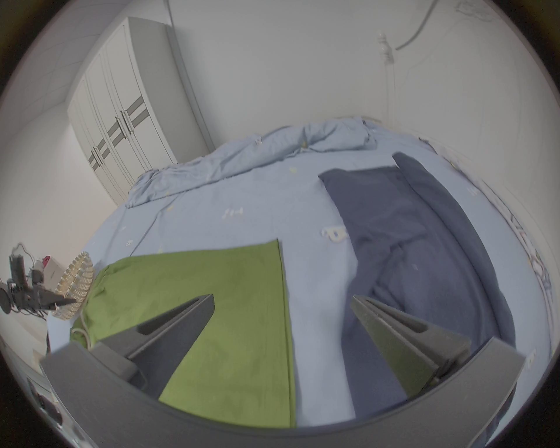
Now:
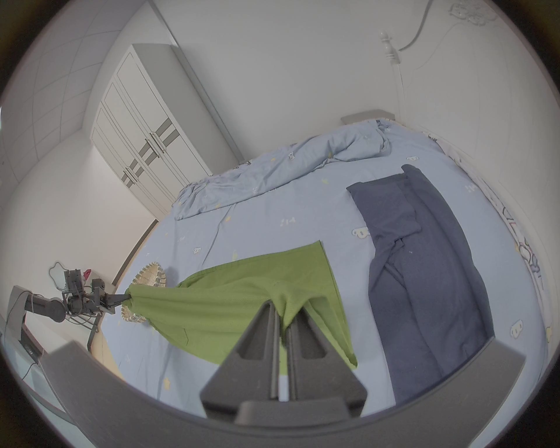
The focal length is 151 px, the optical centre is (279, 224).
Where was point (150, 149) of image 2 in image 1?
[118, 128]
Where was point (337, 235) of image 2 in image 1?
[298, 234]
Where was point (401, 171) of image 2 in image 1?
[391, 162]
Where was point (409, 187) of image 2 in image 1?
[403, 181]
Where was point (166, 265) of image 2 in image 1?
[98, 258]
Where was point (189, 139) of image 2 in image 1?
[158, 121]
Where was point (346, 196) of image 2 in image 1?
[317, 185]
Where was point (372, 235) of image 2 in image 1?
[352, 238]
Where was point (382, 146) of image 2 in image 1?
[367, 139]
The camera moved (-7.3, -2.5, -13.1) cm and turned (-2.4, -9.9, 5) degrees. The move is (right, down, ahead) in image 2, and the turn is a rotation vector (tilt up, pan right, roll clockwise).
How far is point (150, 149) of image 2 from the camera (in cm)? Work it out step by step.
Same point in image 1: (118, 128)
Lens distortion: too large to triangulate
Depth ≈ 111.0 cm
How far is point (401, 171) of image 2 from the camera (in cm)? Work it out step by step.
Same point in image 1: (391, 162)
Lens distortion: too large to triangulate
Depth ≈ 42.0 cm
